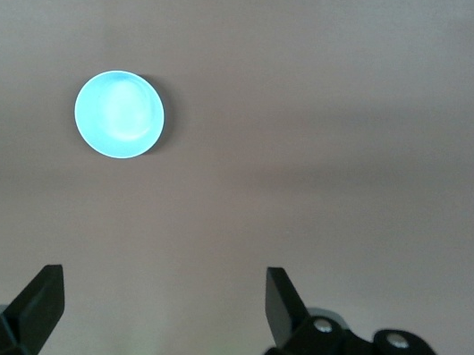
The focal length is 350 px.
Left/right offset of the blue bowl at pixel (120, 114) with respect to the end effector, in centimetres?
Roughly 9.0 cm to the left for the blue bowl at pixel (120, 114).

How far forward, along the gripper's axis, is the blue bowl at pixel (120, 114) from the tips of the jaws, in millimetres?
About 358 mm.

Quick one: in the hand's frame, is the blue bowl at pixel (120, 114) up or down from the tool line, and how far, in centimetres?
The TCP, moving up or down in the gripper's own frame to center on the blue bowl at pixel (120, 114), needs to go 6.9 cm up.

